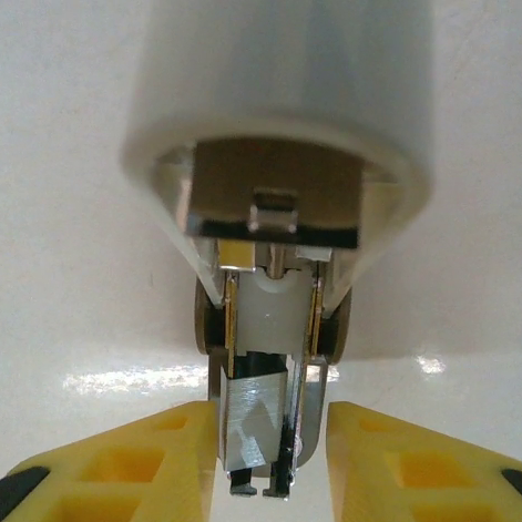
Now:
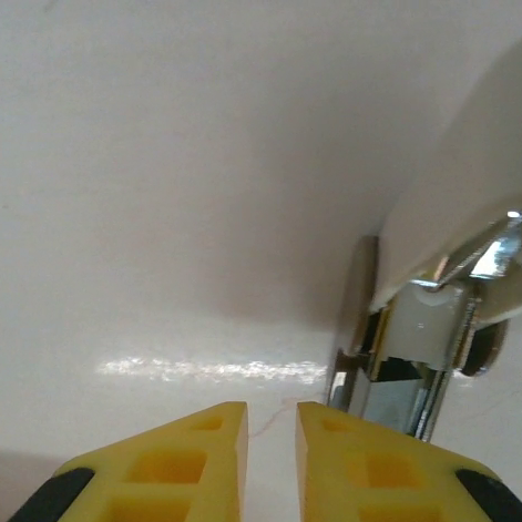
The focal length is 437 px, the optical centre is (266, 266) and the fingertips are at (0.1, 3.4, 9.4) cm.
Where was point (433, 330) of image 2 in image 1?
[283, 319]
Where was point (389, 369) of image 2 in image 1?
[250, 364]
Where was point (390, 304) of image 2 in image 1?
[229, 294]
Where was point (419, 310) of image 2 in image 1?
[263, 299]
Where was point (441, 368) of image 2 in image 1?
[300, 358]
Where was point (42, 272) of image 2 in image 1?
out of view
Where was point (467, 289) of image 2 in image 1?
[311, 273]
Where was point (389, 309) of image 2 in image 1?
[231, 301]
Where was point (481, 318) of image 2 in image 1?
[323, 302]
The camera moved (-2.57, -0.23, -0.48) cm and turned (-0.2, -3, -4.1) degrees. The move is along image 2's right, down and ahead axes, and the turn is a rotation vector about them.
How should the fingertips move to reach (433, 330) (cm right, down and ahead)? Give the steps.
Same point in image 1: (283, 319)
Lens distortion: small
Without the rotation = (283, 319) rotated by (0.2, 3, 4.1) degrees = (302, 320)
Parallax in x = 302 - 433 = -131 px
Pixels from centre = 302 - 266 = 36 px
Depth = (focal length · move right - pixels from centre · move ahead) / parallax = (437 · (-2.57) - 36 · (-0.48)) / (-131) = (-1123.09 - (-17.28)) / (-131) = -1105.81 / (-131) = 8.4 cm
Right of the camera = (x - centre x) · depth / focal length = (433 - 266) · 8.4 / 437 = 3.2 cm
Down from the camera = (y - centre y) · depth / focal length = (330 - 266) · 8.4 / 437 = 1.2 cm
Offset = (right, down, depth) - fingertips = (3.2, 1.2, 8.4) - (0.1, 3.4, 9.4) = (3.1, -2.2, -1.0) cm
Would closing now pinch that exact spot? no
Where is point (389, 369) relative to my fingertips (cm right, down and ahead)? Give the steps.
Same point in image 1: (250, 364)
Lens distortion: small
Without the rotation = (250, 364) rotated by (0.2, 3, 4.1) degrees = (266, 362)
Parallax in x = 266 - 389 = -123 px
Pixels from centre = 266 - 266 = 0 px
Depth = (focal length · move right - pixels from centre · move ahead) / parallax = (437 · (-2.57) - 0 · (-0.48)) / (-123) = (-1123.09 - 0) / (-123) = -1123.09 / (-123) = 9.1 cm
Right of the camera = (x - centre x) · depth / focal length = (389 - 266) · 9.1 / 437 = 2.6 cm
Down from the camera = (y - centre y) · depth / focal length = (369 - 266) · 9.1 / 437 = 2.1 cm
Offset = (right, down, depth) - fingertips = (2.6, 2.1, 9.1) - (0.1, 3.4, 9.4) = (2.5, -1.3, -0.3) cm
Would closing now pinch that exact spot? maybe
